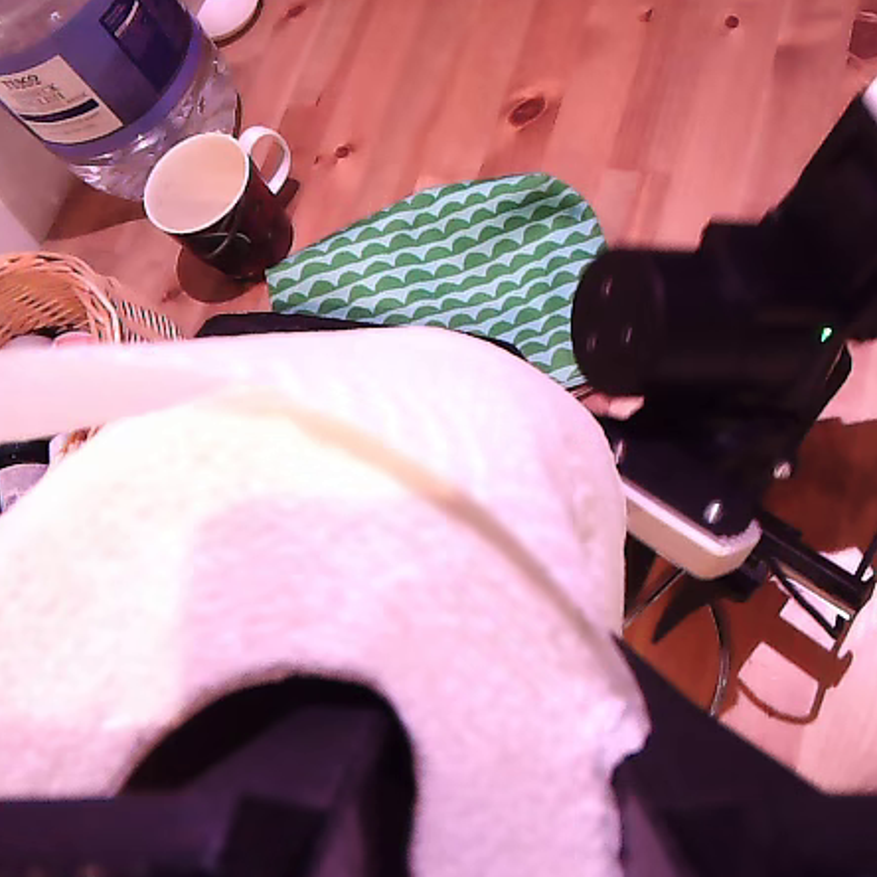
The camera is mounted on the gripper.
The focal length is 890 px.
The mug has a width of nine centimetres.
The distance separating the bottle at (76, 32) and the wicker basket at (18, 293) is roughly eighteen centimetres.
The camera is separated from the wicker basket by sixty-two centimetres.
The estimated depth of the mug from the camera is sixty-four centimetres.
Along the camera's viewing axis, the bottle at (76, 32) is fifty-nine centimetres out.
